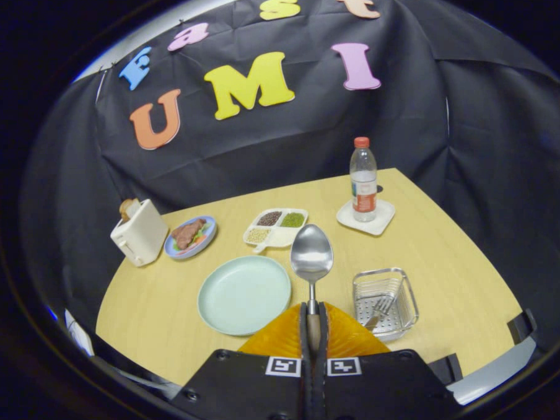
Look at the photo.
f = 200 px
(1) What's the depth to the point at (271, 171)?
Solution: 35.3 inches
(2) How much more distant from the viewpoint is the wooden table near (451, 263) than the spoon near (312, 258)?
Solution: 4.6 inches
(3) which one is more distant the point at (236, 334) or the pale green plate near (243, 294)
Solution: the pale green plate near (243, 294)
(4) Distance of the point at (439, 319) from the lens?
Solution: 7.5 inches
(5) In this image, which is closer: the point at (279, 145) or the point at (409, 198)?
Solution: the point at (409, 198)
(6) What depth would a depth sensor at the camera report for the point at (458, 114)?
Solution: 19.9 inches
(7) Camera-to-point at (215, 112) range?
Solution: 29.6 inches
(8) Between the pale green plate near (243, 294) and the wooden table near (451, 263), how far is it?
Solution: 17.1 inches
